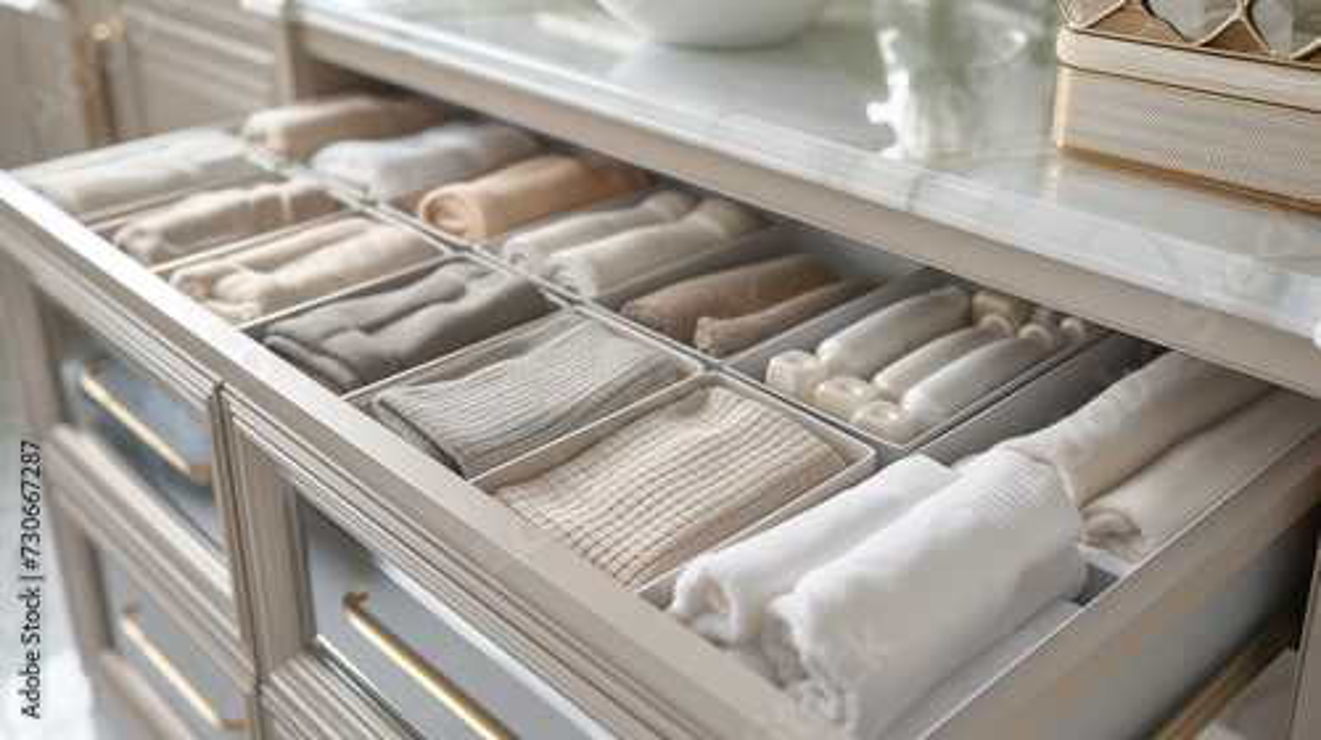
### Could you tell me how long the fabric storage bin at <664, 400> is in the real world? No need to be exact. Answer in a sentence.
I'd guess 0.23 m.

